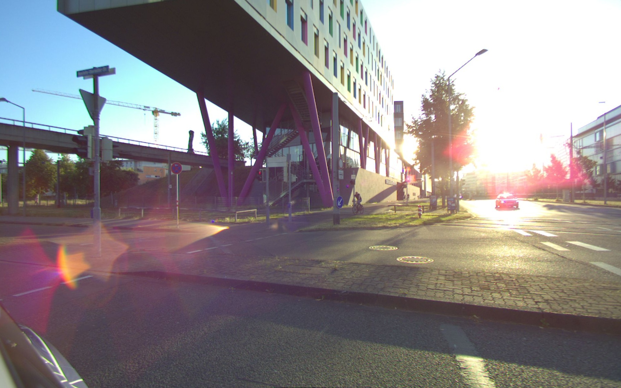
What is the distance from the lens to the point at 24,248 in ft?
28.7

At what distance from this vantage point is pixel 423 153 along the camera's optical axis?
31.2 m

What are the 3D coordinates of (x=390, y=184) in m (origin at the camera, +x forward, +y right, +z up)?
(67.44, 17.71, 1.64)

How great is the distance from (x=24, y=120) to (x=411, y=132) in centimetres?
3313

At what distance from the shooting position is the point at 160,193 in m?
53.1

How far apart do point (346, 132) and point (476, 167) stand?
19.0 meters

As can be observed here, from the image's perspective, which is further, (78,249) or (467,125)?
(467,125)

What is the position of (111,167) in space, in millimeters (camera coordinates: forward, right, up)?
(44058, -26543, 3295)

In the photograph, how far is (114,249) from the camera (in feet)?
27.4

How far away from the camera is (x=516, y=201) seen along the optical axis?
114 ft

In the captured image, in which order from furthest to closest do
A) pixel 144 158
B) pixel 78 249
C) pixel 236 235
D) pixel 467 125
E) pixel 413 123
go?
pixel 144 158, pixel 413 123, pixel 467 125, pixel 236 235, pixel 78 249

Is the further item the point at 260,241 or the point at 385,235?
the point at 385,235

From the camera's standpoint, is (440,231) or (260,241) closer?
(260,241)

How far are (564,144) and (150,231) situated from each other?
50439 millimetres

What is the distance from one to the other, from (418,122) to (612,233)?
24.1 meters

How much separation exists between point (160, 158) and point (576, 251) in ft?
134

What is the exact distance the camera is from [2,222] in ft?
72.4

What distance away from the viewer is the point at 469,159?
32333 millimetres

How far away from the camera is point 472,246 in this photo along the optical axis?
789 centimetres

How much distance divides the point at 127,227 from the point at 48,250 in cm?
856

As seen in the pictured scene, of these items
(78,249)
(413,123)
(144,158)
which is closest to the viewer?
(78,249)

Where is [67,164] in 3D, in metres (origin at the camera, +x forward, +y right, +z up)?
(65.82, -48.59, 5.73)

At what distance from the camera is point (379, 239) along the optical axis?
9.81m
